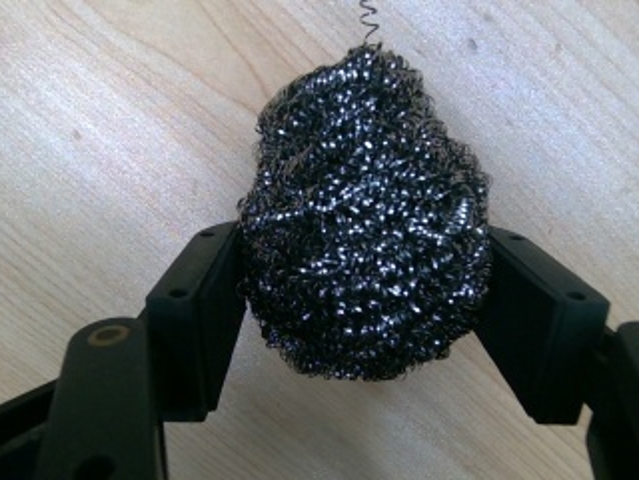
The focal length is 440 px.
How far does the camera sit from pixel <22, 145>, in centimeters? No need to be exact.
12 cm.

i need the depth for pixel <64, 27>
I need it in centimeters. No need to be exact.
12 cm.

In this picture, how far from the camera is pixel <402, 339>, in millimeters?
80 mm.

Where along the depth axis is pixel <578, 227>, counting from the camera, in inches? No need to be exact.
5 in.

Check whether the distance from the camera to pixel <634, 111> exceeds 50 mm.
Yes.

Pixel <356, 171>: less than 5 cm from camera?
No.

